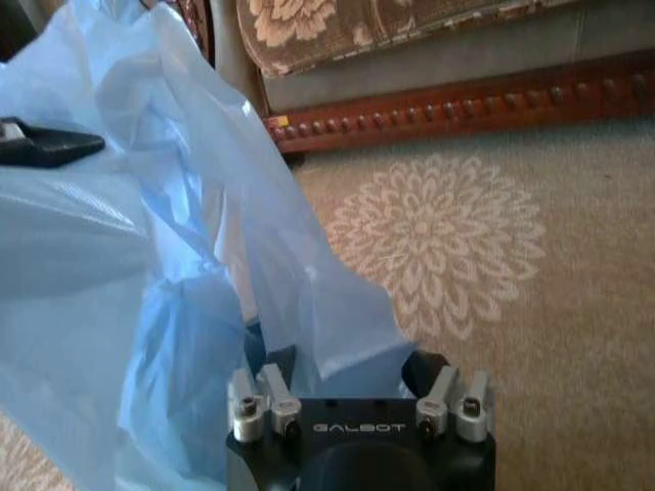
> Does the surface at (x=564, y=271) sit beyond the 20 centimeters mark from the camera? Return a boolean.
true
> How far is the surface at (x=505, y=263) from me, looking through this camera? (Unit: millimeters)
Close to 594 millimeters.
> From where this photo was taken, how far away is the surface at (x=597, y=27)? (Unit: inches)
Depth: 22.5 inches.
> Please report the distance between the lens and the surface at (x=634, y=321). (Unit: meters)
It's roughly 0.469 meters from the lens.
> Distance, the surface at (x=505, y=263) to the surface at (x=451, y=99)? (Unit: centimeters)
Just about 28.8 centimeters.
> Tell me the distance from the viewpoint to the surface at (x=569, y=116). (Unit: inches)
Around 25.3 inches.
